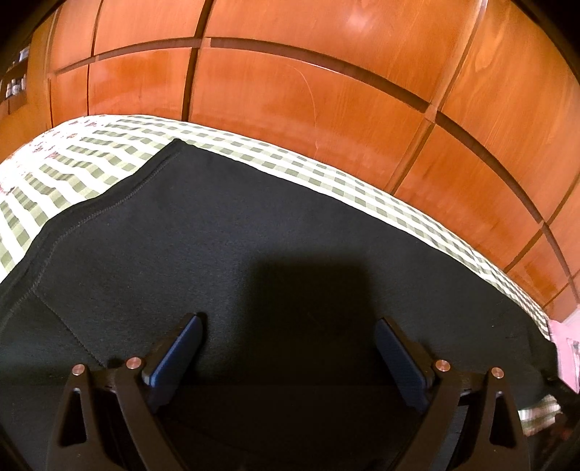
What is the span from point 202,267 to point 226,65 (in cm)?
30.0

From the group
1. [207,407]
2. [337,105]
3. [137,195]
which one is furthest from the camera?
[337,105]

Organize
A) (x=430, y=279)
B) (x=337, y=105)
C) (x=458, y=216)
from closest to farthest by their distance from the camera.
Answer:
(x=430, y=279) → (x=337, y=105) → (x=458, y=216)

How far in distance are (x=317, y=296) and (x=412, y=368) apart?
0.08m

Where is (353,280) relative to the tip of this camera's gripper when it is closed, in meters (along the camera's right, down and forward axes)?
(0.046, -0.012, 0.022)

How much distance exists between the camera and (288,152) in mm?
277

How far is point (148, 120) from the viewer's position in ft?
0.86

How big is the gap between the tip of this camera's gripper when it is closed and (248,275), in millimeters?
31

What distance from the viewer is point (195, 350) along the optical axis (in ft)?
0.31

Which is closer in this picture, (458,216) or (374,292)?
(374,292)

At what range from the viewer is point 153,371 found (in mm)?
60

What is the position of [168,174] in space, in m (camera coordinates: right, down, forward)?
(-0.109, -0.067, 0.172)

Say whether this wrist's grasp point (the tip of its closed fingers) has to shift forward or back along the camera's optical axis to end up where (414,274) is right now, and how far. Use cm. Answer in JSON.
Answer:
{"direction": "forward", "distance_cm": 4.0}

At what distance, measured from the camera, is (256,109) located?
280 millimetres

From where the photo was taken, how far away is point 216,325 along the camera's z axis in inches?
4.28

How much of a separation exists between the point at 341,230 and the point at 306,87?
0.711 ft

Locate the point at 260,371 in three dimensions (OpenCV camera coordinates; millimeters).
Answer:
(-14, 61, 98)

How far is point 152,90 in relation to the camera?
10.16 inches

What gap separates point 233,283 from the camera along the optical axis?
127mm

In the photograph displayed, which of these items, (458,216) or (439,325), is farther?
(458,216)

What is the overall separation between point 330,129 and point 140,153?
253 mm

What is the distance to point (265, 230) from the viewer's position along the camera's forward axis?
159mm

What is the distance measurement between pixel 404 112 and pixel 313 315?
29.3 cm

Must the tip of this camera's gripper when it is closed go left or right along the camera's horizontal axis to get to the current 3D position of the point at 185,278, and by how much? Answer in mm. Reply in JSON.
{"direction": "left", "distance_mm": 60}

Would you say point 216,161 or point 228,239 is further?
point 216,161

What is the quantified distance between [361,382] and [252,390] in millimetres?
60

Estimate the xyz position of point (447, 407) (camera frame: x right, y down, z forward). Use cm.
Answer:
(5.0, 5.0, 4.2)
